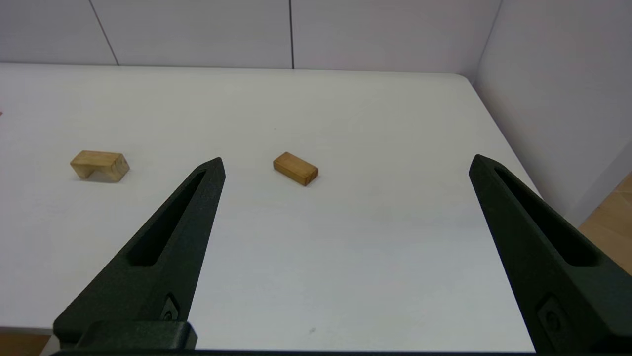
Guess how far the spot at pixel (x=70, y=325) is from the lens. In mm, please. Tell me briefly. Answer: About 62 mm from the camera.
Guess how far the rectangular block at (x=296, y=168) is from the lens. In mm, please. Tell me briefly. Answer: About 429 mm from the camera.
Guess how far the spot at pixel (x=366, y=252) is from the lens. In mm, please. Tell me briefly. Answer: About 353 mm from the camera.
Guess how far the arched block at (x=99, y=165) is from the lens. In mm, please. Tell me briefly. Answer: About 416 mm from the camera.
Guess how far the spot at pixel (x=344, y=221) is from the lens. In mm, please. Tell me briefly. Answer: About 385 mm from the camera.
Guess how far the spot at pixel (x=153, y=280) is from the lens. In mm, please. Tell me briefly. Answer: About 72 mm from the camera.
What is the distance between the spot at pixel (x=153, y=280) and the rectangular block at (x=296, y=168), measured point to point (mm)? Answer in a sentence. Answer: They're about 359 mm apart.
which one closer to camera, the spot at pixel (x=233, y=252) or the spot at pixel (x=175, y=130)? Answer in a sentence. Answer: The spot at pixel (x=233, y=252) is the nearer one.
